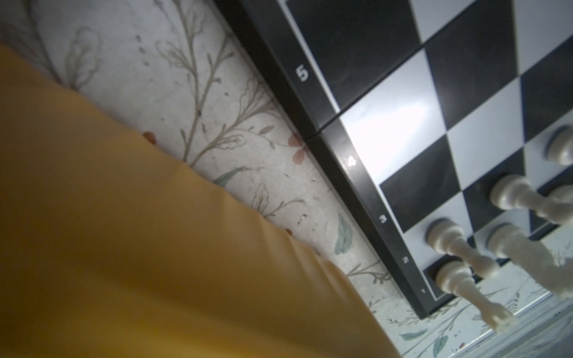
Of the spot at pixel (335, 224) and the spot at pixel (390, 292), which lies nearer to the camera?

the spot at pixel (335, 224)

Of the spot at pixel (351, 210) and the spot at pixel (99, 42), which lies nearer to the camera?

the spot at pixel (99, 42)

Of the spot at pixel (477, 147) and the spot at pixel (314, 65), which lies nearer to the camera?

the spot at pixel (314, 65)

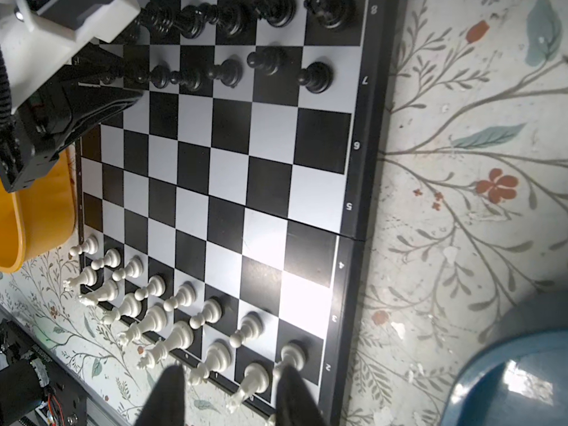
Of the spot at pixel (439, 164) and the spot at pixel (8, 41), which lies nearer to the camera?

the spot at pixel (8, 41)

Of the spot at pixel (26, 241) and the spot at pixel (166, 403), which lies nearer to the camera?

the spot at pixel (166, 403)

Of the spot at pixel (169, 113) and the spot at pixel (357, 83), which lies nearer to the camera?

the spot at pixel (357, 83)

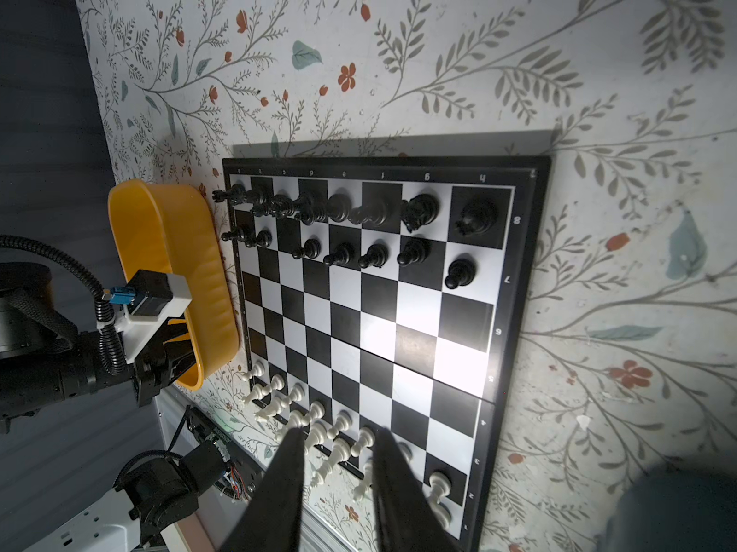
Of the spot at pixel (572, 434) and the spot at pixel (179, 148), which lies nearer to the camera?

the spot at pixel (572, 434)

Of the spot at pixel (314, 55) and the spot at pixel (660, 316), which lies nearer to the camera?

the spot at pixel (660, 316)

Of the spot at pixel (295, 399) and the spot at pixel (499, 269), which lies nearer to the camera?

the spot at pixel (499, 269)

